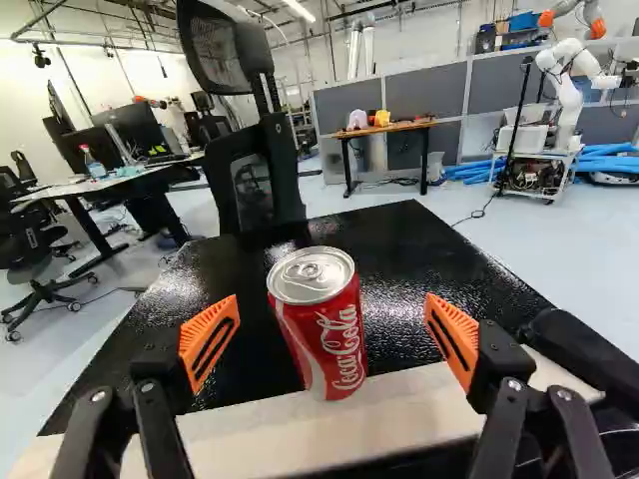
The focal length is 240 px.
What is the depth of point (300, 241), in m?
0.413
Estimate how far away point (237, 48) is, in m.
0.533
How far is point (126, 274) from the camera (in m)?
2.069
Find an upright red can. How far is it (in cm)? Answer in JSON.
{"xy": [319, 344], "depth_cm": 14.3}
